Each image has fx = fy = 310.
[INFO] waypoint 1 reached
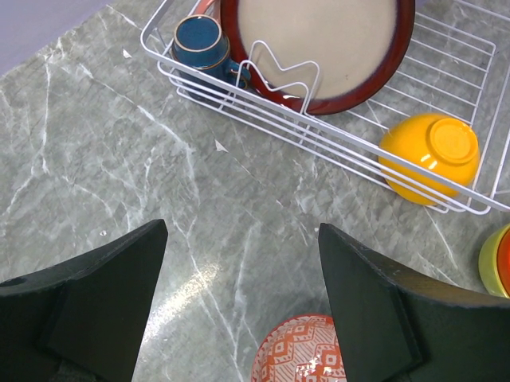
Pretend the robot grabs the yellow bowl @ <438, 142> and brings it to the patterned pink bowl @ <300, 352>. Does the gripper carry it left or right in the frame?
left
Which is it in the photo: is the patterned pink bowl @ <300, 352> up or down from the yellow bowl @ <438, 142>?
down
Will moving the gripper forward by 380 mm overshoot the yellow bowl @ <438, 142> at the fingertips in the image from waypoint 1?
yes
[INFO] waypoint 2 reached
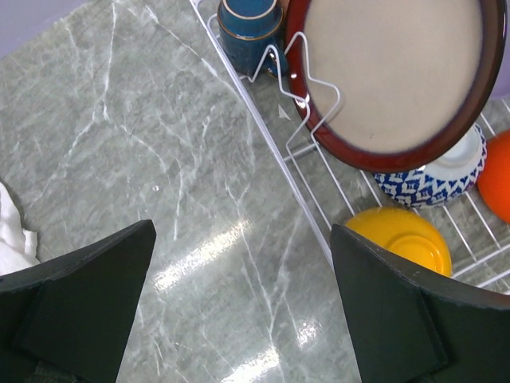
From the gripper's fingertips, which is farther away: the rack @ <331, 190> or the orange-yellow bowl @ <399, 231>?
rack
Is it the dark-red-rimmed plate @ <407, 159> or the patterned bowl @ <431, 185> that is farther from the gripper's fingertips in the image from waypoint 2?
patterned bowl
